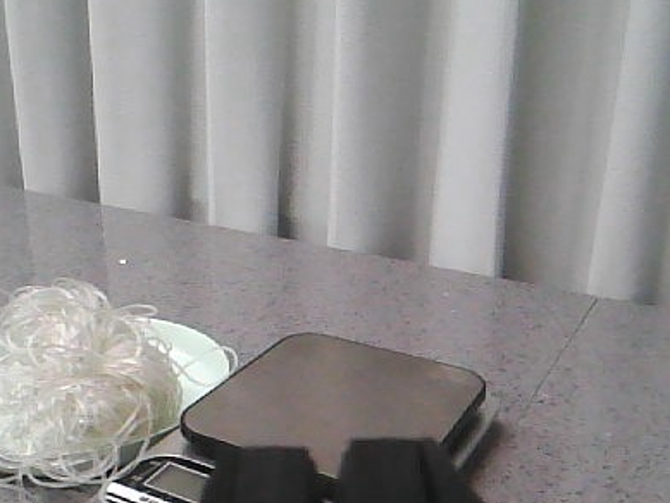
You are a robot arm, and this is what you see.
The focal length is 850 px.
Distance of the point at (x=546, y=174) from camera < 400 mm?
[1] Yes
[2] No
[2]

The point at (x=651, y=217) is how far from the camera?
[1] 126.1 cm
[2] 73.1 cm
[2]

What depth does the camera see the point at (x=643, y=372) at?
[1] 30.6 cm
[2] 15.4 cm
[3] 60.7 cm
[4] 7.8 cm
[3]

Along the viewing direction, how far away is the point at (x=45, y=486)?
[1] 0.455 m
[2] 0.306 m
[1]

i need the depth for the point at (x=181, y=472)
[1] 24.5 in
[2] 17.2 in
[2]

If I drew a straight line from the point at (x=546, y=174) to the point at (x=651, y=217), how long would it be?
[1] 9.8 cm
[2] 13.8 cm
[1]

